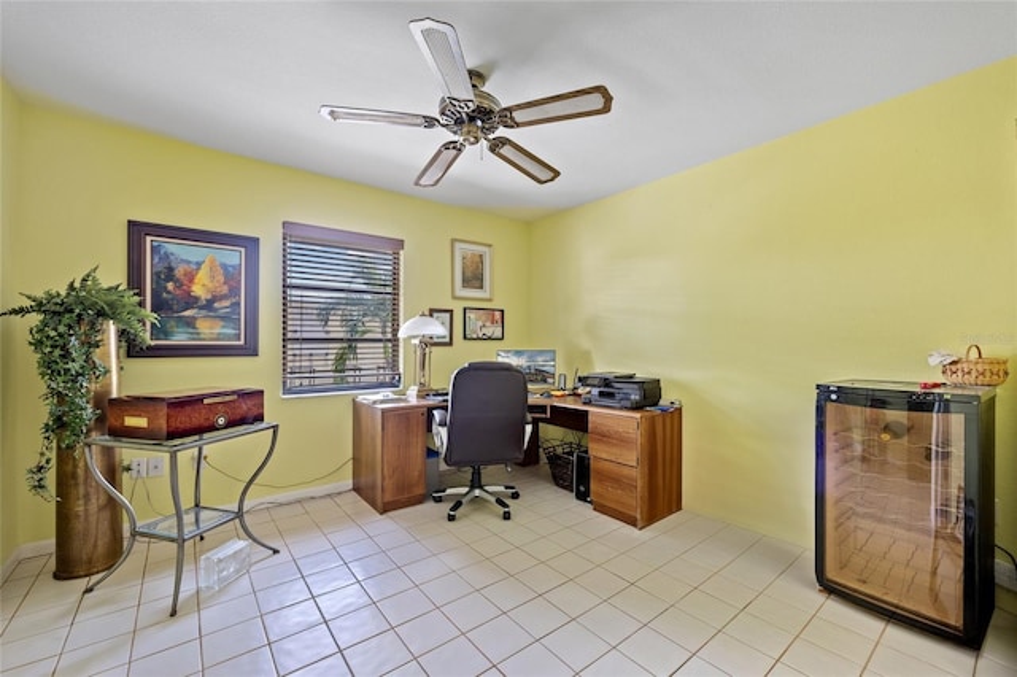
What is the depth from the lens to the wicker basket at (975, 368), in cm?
178.7
